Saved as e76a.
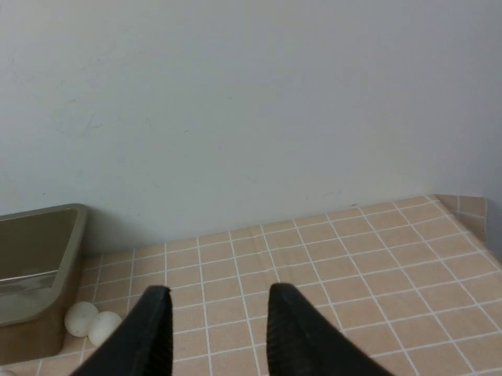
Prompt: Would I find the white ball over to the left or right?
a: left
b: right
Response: a

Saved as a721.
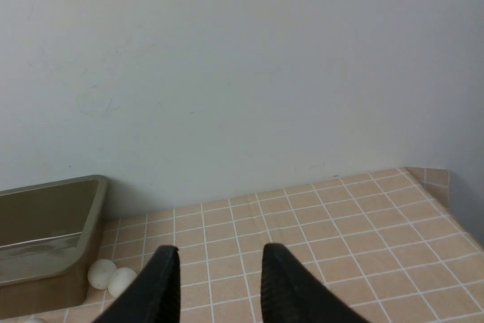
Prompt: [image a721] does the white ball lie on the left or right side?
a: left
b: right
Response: a

